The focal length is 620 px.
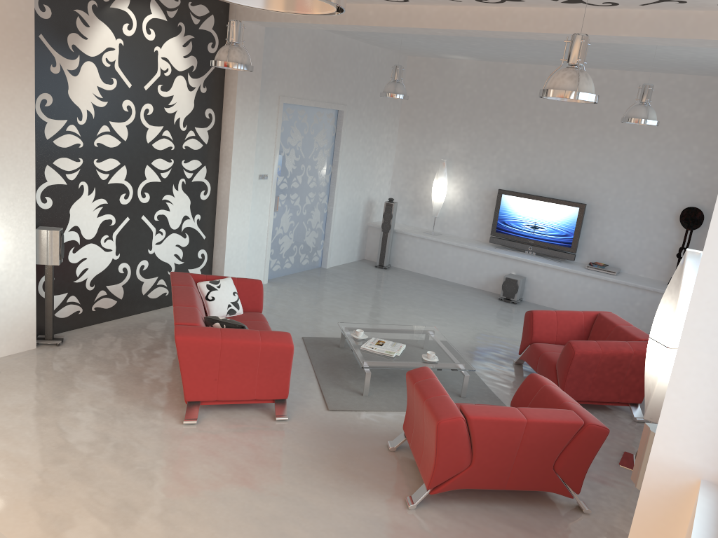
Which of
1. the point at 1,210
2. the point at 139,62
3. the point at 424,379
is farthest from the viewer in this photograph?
the point at 139,62

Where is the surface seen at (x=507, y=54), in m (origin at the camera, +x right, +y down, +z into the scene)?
(2.09, -3.01, 8.75)

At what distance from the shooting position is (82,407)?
190 inches

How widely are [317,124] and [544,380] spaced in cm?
565

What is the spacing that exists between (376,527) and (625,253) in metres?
6.83

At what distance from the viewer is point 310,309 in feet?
25.7

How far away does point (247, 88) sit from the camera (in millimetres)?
7278

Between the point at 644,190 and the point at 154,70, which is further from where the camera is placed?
the point at 644,190

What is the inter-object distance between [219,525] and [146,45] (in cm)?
473

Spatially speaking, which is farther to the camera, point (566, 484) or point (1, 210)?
point (1, 210)

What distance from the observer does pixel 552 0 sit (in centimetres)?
491

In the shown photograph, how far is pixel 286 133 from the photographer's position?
852 centimetres

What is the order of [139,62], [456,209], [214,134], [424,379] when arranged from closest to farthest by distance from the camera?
[424,379]
[139,62]
[214,134]
[456,209]

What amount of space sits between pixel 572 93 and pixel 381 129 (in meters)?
6.69

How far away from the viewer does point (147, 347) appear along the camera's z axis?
6077mm

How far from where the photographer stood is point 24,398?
4850mm

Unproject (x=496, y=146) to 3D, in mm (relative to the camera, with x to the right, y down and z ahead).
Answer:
(2217, -1980, 10006)

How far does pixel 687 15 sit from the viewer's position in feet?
15.4

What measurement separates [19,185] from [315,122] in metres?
4.57

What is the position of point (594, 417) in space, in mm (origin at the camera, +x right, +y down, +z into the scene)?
(1551, 982, 4100)

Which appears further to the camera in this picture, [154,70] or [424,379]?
[154,70]

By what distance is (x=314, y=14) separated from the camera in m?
1.75

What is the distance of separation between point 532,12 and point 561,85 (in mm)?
1672
